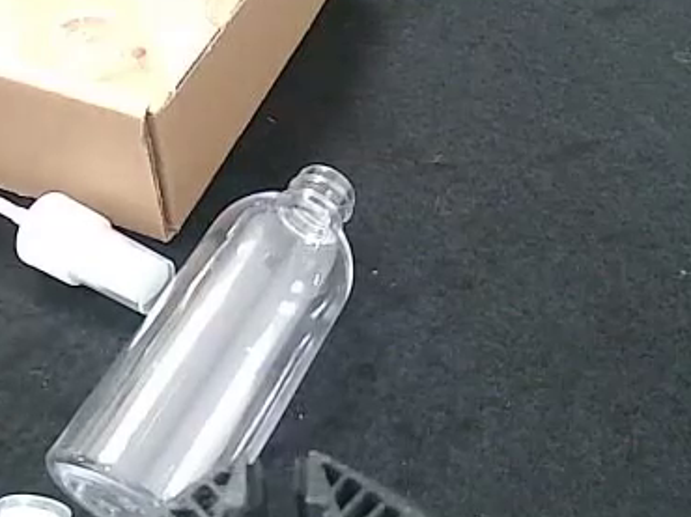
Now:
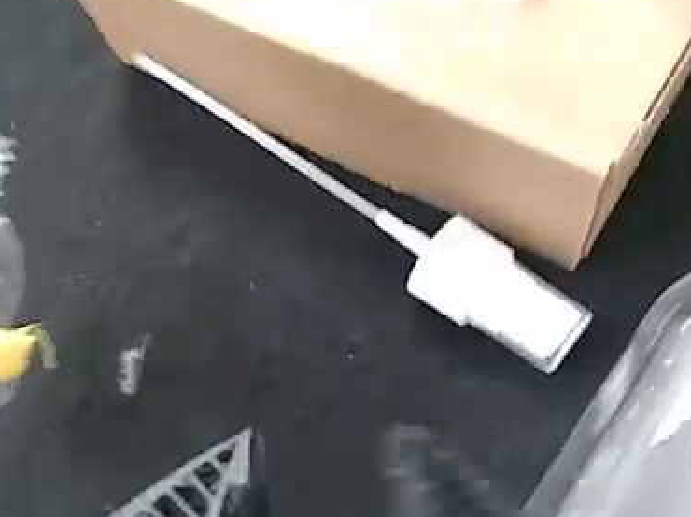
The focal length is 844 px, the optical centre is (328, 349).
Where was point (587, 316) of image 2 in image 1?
[170, 265]
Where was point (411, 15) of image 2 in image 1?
[39, 75]
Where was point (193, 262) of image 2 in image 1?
out of view
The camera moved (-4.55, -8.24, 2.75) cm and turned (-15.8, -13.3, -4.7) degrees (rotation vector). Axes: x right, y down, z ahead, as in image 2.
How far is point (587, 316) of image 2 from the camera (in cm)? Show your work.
Match in image 1: (170, 265)
Lens distortion: small
Corrected for the turn = (170, 265) rotated by (15.8, 13.3, 4.7) degrees = (383, 14)
Parallax in y = 14 − 316 = -302 px
Pixels from centre = 14 − 349 = -335 px
Depth = (focal length × move down − pixels from centre × move ahead) ÷ parallax = (844 × (-8.24) − (-335) × 2.75) ÷ (-302) = (-6954.56 − (-921.25)) ÷ (-302) = -6033.31 ÷ (-302) = 20.0 cm
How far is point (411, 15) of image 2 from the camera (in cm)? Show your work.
Match in image 1: (39, 75)
Lens distortion: small
Corrected for the turn = (39, 75) rotated by (15.8, 13.3, 4.7) degrees = (256, -211)
Parallax in y = -211 − 15 = -226 px
Pixels from centre = -211 − 349 = -560 px
Depth = (focal length × move down − pixels from centre × move ahead) ÷ parallax = (844 × (-8.24) − (-560) × 2.75) ÷ (-226) = (-6954.56 − (-1540)) ÷ (-226) = -5414.56 ÷ (-226) = 24.0 cm
